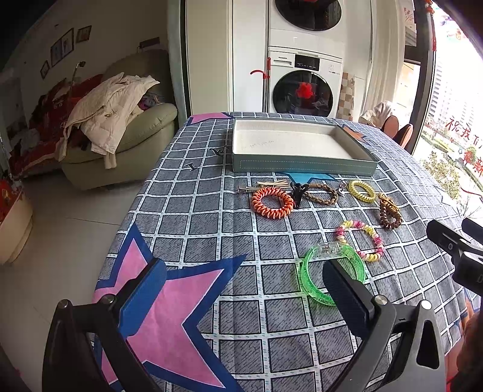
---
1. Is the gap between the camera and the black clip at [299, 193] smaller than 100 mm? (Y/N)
N
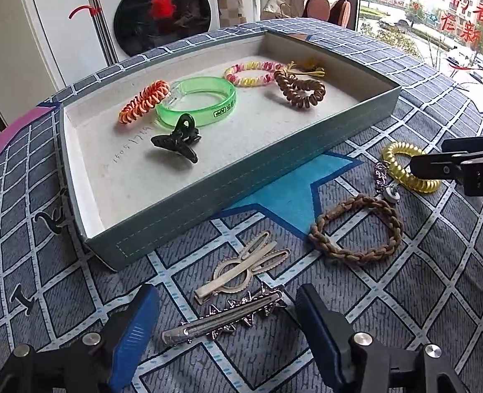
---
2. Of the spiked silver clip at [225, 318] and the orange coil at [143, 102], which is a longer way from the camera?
orange coil
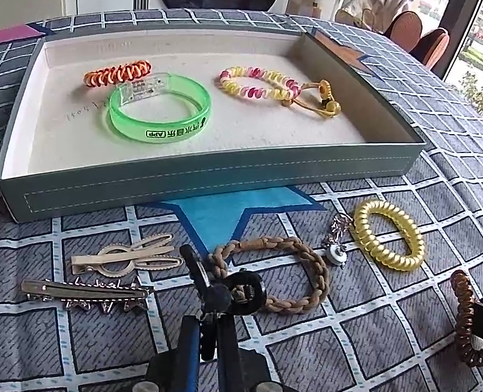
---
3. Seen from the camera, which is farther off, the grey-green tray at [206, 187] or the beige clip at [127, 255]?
grey-green tray
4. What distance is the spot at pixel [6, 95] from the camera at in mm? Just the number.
244
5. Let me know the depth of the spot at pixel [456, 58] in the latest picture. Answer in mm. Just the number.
1072
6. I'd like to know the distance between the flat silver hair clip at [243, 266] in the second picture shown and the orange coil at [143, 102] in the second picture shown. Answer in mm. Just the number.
164
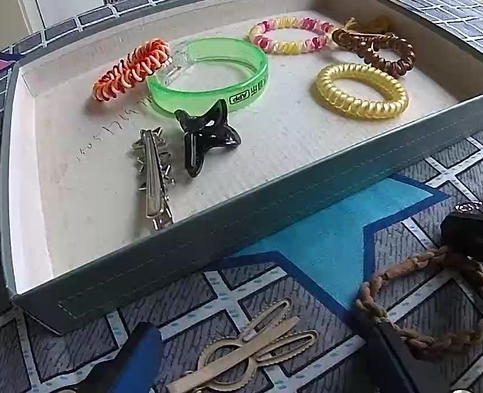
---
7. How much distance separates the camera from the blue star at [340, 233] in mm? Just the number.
145
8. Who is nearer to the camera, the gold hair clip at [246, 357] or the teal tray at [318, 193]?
gold hair clip
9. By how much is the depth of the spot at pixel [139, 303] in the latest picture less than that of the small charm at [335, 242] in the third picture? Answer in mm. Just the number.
62
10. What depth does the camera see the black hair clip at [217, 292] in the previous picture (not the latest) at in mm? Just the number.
114
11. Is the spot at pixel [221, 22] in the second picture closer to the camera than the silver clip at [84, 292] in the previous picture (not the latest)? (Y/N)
N
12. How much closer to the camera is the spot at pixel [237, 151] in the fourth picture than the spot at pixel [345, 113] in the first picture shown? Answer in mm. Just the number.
1130
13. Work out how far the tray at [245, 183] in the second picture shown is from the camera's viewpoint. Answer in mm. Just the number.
152
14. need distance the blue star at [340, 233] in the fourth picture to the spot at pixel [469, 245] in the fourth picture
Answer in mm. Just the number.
56
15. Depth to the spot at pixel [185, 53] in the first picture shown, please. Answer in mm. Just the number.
830
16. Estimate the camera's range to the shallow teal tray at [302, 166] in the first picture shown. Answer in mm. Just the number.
307
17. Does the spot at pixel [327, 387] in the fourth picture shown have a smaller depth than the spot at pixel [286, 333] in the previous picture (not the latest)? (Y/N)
Y
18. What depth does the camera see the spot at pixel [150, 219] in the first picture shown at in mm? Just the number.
240
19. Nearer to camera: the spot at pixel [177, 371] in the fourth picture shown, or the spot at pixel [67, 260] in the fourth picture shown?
spot at pixel [177, 371] in the fourth picture shown
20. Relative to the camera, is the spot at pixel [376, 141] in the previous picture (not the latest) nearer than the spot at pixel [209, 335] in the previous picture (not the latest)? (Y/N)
N
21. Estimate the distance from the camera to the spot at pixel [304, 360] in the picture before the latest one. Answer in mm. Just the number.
140
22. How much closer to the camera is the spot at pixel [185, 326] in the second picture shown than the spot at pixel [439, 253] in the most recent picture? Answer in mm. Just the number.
25
